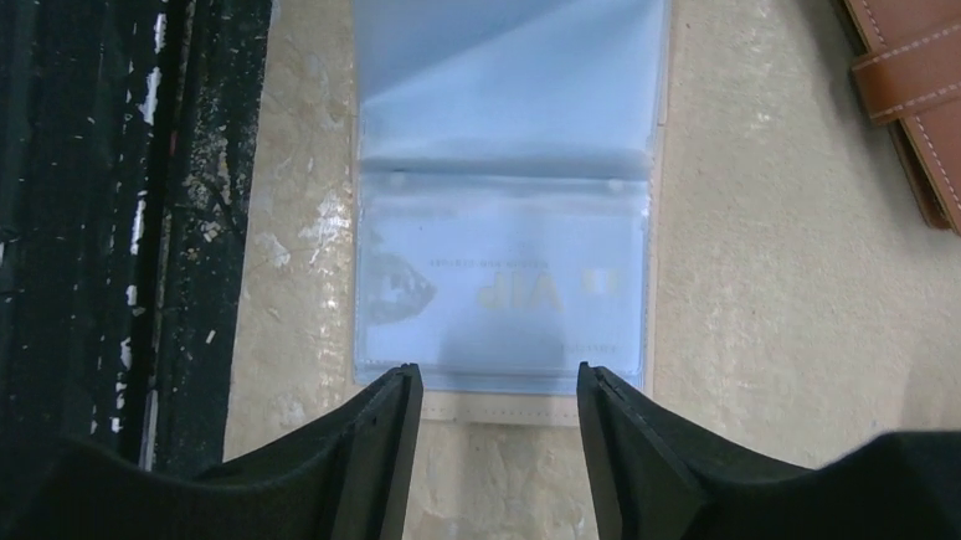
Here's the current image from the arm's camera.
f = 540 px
fingertip-to-brown card holder near (933, 0) distance	16.3 cm
left/right shift for the cream card holder near (513, 50)	0.4 cm to the right
remaining stroke from the jaw tips to the cream card holder near (513, 50)	8.7 cm
